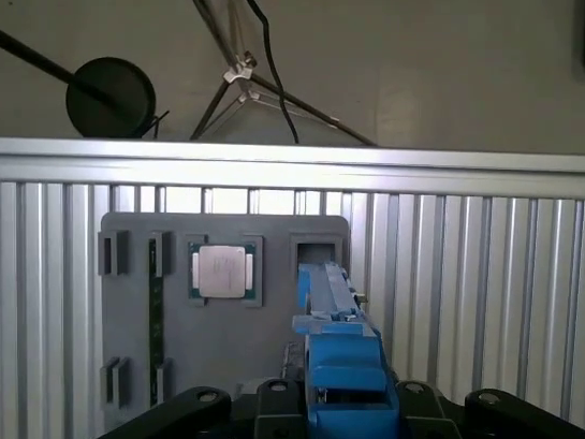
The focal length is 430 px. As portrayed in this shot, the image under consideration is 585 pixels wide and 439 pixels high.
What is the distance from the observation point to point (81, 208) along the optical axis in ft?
1.177

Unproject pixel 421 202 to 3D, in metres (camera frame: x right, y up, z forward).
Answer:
(0.110, 0.015, 0.364)

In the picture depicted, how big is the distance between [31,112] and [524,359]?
1.305m

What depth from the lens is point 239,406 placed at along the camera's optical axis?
11.4 centimetres

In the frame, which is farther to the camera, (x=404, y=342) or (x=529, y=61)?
(x=529, y=61)

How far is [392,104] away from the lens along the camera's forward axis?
117.8cm

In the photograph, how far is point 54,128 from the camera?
3.861ft

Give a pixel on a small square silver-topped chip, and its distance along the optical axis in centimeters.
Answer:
[223, 271], 34.0 centimeters

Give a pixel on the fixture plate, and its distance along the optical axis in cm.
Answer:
[136,330], 34.8 cm

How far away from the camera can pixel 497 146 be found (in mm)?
1177

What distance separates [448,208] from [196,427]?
309 millimetres

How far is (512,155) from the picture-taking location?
357mm

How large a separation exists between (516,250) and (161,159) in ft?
1.024

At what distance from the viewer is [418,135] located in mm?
1178

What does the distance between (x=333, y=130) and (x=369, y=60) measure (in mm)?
222

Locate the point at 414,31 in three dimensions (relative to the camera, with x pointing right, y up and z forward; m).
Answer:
(0.342, 0.524, 1.186)

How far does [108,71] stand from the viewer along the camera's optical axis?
112.6cm

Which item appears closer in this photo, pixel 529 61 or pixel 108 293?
pixel 108 293
